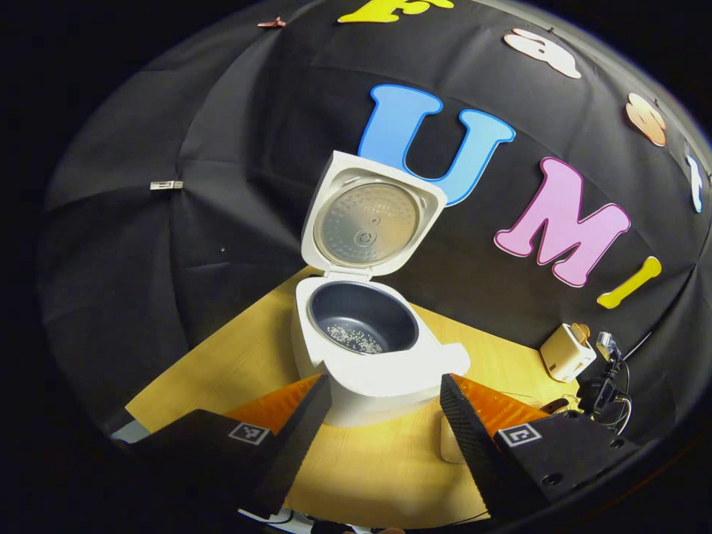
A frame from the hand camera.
[request] So how far is the point at (259, 406) from the point at (445, 305)? Give it in inches. A rough figure will do. Tell me briefly.
[reply] Close to 27 in.
[request] So how far is the point at (526, 379) from the point at (206, 190)? Give it in inches. A rough figure will do. Tell me briefly.
[reply] Close to 47 in.
[request] So how far is the point at (472, 404) from the point at (273, 259)? Give it in inches. A rough figure will do. Tell me briefly.
[reply] Close to 32 in.
[request] Work out how far the point at (259, 406) is from the camera's viewpoint. Give it in inches. A rough figure will do. Tell me briefly.
[reply] It's about 4 in away.
[request] Check whether the distance from the camera to the point at (472, 404) is below 8.2 in. (yes/no)
[reply] yes
[request] How far is the point at (273, 259) from me, looking through this camera? Give it in inches. A rough figure will do. Tell me briefly.
[reply] Depth: 32 in.
